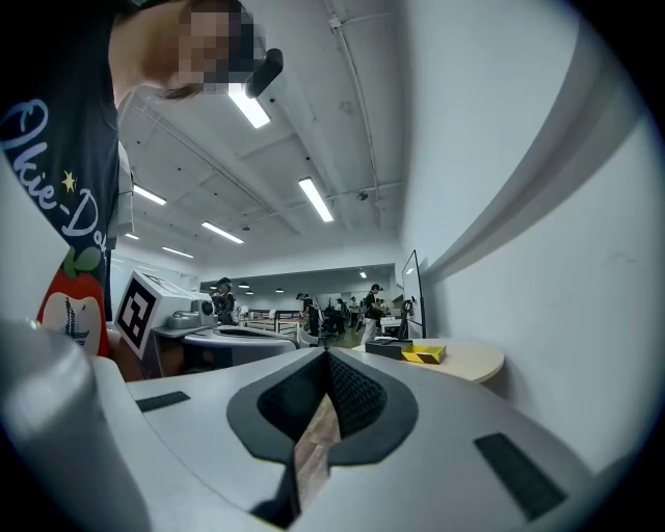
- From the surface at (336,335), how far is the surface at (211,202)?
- 18 ft or so.
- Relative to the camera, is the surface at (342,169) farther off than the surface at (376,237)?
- no
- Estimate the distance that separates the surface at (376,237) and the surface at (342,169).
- Approximately 7 ft.
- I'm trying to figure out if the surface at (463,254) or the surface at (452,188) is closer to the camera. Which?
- I'd say the surface at (452,188).
